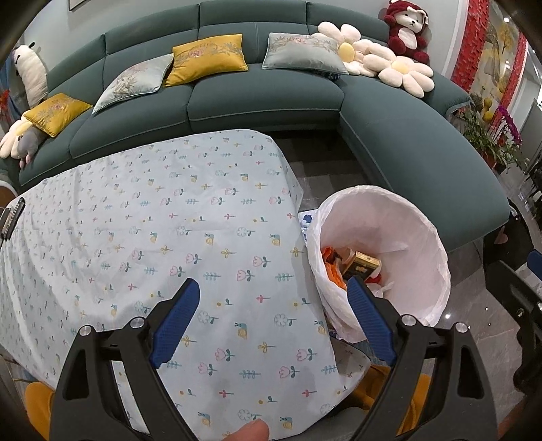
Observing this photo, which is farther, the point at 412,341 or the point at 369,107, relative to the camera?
the point at 369,107

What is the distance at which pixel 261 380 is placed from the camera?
0.192m

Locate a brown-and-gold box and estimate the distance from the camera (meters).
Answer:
(361,266), 0.384 meters

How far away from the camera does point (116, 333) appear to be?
0.187 feet

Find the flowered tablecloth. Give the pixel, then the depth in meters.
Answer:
(163, 237), 0.295 meters

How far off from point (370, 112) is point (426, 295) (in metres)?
0.705

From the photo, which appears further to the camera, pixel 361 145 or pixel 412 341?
pixel 361 145

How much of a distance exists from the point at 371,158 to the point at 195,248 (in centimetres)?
64.2

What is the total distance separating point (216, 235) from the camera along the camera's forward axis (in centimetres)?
30.1

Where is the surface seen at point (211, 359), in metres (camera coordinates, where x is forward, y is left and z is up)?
(0.203, 0.072, -0.166)

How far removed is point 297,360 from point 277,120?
2.901 ft

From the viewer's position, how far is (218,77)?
786 millimetres

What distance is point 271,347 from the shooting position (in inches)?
8.51

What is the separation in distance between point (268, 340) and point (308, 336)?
49mm

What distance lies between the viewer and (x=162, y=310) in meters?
0.078

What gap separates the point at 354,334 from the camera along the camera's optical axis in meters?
0.221

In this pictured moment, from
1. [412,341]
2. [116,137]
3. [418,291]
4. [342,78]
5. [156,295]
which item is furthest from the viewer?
[342,78]

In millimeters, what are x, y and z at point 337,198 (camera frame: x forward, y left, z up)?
(309, -102, 34)

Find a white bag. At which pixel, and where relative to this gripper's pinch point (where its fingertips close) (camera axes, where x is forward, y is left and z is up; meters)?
[423, 237], offset (0.180, -0.281, 0.003)

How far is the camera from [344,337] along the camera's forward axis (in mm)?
233
